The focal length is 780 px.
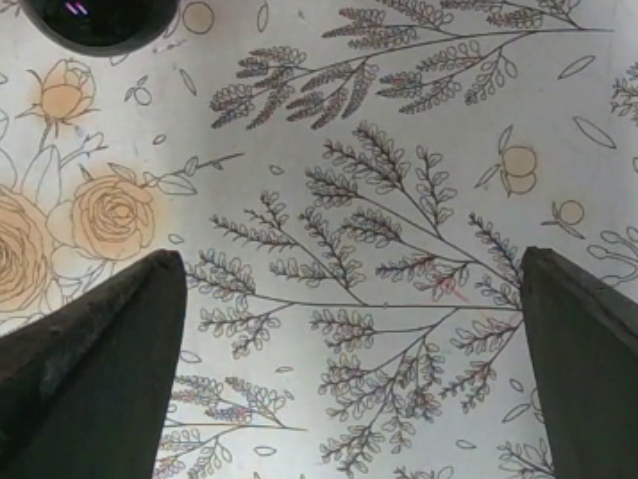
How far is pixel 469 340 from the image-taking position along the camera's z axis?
0.738ft

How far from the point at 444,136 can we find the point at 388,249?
3.6cm

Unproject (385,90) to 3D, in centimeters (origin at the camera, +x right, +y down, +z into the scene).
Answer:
(1.9, -4.2, 21.3)

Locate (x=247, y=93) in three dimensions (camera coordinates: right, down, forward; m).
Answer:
(-0.020, -0.042, 0.220)

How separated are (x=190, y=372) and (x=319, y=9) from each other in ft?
0.379

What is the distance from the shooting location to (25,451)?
0.083 metres

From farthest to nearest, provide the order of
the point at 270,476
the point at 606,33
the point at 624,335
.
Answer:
the point at 270,476
the point at 606,33
the point at 624,335

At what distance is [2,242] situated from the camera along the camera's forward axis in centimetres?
24.3

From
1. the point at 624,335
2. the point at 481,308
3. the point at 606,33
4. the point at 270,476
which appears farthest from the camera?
the point at 270,476

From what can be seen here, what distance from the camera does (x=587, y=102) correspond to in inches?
8.06

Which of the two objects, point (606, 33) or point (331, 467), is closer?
point (606, 33)

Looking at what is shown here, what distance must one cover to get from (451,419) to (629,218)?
78 millimetres

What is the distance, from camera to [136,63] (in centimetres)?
22.4

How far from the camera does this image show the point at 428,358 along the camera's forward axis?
228 mm

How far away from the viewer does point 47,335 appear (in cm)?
10.3

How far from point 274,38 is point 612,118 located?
9.6cm

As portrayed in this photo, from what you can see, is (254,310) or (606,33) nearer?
(606,33)

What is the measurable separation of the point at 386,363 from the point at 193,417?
2.47 inches

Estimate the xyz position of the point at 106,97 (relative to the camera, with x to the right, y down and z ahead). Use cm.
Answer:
(-6.2, -4.2, 22.7)

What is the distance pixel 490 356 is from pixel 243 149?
0.093 metres

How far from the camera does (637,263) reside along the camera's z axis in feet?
0.696

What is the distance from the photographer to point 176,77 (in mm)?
223

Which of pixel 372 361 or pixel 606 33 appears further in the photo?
pixel 372 361
